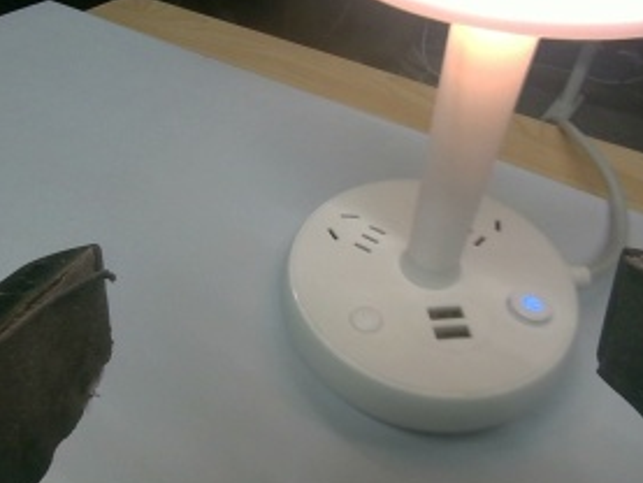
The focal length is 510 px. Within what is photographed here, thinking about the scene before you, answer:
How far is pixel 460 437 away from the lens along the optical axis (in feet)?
0.616

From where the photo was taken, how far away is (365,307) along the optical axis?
0.627 feet

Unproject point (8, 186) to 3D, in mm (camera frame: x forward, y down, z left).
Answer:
(273, -30, 175)

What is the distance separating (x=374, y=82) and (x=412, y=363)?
0.295 meters

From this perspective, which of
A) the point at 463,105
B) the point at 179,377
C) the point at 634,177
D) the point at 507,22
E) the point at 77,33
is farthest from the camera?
the point at 77,33

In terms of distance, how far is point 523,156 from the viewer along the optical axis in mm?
346

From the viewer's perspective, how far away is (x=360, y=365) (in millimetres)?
175

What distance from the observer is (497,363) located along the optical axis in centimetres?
17.7

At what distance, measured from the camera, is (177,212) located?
26.5cm

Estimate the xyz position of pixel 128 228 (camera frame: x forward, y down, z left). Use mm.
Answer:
(255, -7, 99)

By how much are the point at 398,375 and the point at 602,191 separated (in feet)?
0.724

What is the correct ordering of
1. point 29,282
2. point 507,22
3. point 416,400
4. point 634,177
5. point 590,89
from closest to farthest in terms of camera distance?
1. point 29,282
2. point 507,22
3. point 416,400
4. point 634,177
5. point 590,89

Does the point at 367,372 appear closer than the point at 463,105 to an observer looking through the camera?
No

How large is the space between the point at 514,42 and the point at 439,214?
63 millimetres

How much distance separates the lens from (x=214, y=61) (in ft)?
1.270

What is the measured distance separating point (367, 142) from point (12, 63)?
27.9cm

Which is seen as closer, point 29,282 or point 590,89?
point 29,282

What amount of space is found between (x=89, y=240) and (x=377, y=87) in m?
0.259

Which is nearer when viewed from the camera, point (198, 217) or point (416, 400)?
point (416, 400)

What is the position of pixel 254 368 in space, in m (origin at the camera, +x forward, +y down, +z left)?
(0.203, 0.051, 0.027)

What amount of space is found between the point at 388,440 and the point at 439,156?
10.3 cm

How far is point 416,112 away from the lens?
0.383m

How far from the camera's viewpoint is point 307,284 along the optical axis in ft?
0.648
